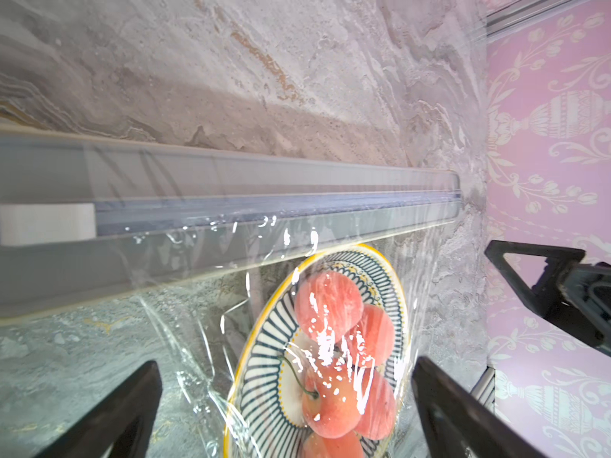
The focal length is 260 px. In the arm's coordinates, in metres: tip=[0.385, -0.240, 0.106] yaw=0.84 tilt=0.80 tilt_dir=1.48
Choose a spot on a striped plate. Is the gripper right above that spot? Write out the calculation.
Striped plate: pixel (271, 433)
Spot straight below the gripper: (197, 306)
Error right in the picture ≈ 0.050 m
Error up in the picture ≈ -0.098 m
Picture right, in the arm's axes = (cos(yaw), sin(yaw)) = (cos(0.84), sin(0.84)) = (0.667, 0.745)
Picture up, in the arm's axes = (-sin(yaw), cos(yaw)) = (-0.745, 0.667)
Move = error right × picture right + error up × picture up = 0.050 × (0.667, 0.745) + (-0.098) × (-0.745, 0.667) = (0.106, -0.028) m
New position = tip + move = (0.385, -0.240) + (0.106, -0.028) = (0.491, -0.268) m
Length of the move = √(0.106² + (-0.028)²) = 0.110 m
Lined up (within 0.02 m)? 0.110 ≥ 0.02, so no
